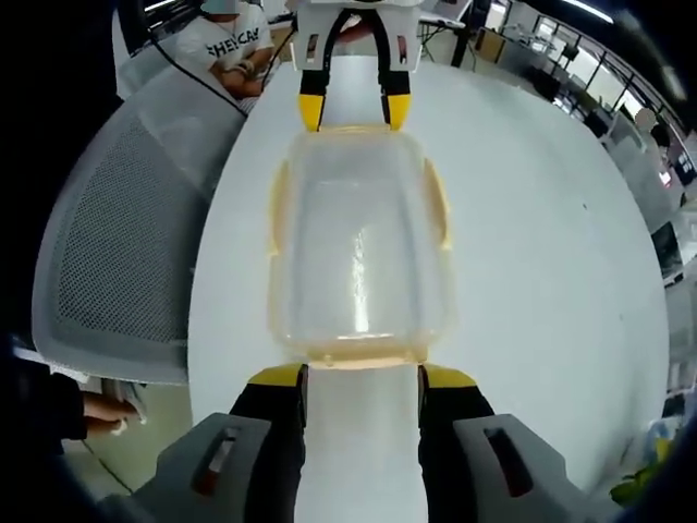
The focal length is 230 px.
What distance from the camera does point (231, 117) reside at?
0.299 meters

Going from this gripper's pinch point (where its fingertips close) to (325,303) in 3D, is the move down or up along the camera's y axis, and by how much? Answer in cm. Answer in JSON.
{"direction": "up", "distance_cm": 2.2}

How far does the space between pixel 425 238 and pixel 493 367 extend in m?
0.144

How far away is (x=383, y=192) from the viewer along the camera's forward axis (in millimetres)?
237

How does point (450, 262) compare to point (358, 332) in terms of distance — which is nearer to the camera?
point (358, 332)

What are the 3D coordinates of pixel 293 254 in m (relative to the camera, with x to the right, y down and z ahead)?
(-0.059, -0.010, 0.210)

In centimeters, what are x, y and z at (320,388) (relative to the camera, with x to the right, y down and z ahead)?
(-3.0, 10.1, 16.8)

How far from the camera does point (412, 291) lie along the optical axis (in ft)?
0.653

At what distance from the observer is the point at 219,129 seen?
0.284m

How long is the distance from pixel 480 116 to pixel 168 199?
525 millimetres

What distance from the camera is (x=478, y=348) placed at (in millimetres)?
180

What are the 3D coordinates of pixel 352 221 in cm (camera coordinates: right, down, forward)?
(-0.4, -4.2, 22.3)

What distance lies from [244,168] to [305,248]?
5.99 inches

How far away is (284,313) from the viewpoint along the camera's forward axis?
0.625ft

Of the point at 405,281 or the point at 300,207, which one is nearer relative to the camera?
the point at 405,281

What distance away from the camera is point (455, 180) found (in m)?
0.248

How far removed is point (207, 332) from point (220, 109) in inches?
13.82

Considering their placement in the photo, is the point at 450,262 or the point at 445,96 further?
the point at 445,96

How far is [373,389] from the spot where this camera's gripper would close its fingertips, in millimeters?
61

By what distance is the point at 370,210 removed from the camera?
0.750 feet

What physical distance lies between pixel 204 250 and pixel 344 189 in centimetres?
16.9

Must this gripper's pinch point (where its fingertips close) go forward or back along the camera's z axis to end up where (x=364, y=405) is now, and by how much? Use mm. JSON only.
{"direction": "forward", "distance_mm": 35}

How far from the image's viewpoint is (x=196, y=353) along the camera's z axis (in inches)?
6.80

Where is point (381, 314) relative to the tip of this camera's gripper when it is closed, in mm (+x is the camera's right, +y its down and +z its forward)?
(10, -14, 64)

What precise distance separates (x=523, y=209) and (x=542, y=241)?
4.9 centimetres
